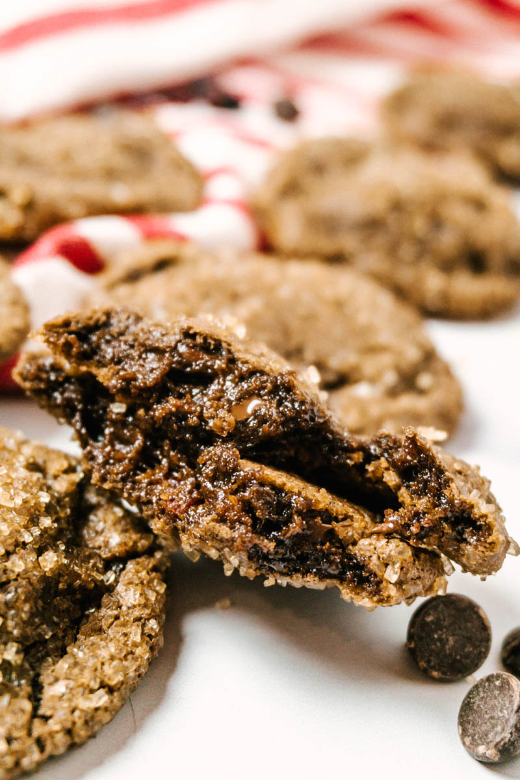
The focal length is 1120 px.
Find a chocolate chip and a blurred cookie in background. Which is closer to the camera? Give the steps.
Chocolate chip: pixel (449, 637), depth ≈ 13.9 cm
Blurred cookie in background: pixel (303, 325), depth ≈ 19.1 cm
Depths: 13.9 < 19.1
Closer: chocolate chip
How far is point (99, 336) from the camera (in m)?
0.143
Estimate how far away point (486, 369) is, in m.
0.213
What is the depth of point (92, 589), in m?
0.138
